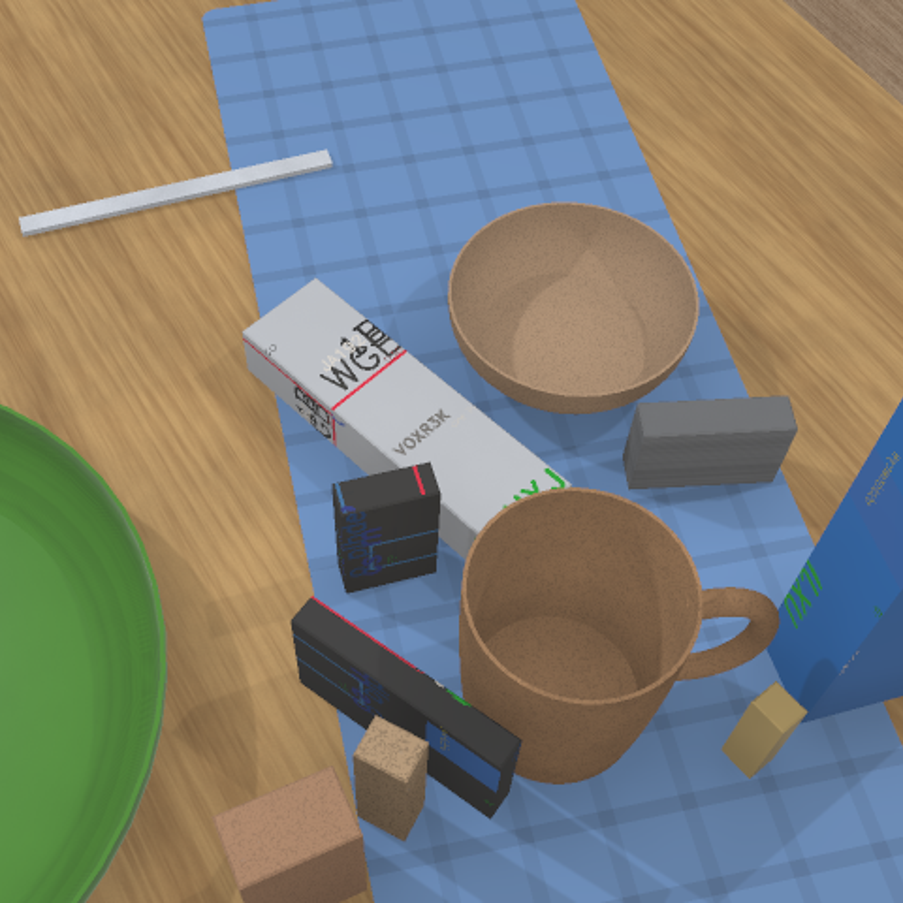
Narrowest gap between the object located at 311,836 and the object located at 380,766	0.7 cm
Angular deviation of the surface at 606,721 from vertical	1°
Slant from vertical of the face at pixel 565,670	90°
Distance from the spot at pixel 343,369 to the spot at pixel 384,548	9.0 cm
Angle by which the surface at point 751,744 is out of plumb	0°
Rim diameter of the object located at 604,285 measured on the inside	10.7 cm
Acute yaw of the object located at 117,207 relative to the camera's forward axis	68°
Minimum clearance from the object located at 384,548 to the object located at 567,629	3.1 cm
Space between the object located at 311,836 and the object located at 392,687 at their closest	3.5 cm
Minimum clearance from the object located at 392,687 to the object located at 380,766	1.0 cm
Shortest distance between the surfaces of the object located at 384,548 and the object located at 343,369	0.6 cm
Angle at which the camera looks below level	57°
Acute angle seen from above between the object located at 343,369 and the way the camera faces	50°
